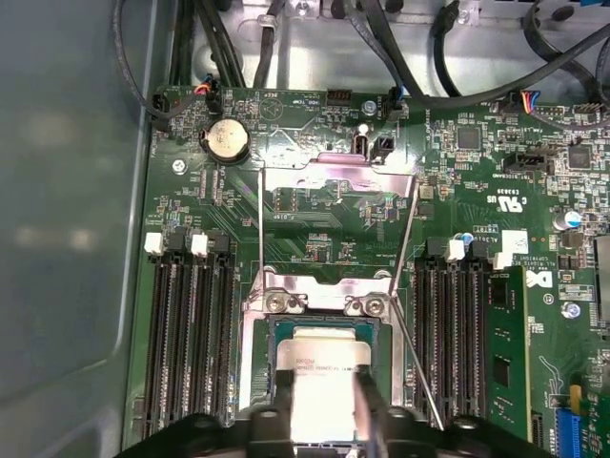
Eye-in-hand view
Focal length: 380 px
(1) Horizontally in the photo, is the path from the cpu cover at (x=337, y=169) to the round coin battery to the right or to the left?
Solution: left
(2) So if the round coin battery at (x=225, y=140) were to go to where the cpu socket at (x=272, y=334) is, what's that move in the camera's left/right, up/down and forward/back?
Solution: 2.4 cm right / 9.2 cm down / 1.0 cm back
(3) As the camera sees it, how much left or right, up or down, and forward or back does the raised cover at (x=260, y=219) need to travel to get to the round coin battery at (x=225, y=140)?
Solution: 1.7 cm left / 3.9 cm up / 0.0 cm forward
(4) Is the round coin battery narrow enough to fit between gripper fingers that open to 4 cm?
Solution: yep
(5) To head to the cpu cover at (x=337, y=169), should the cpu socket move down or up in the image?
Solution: up
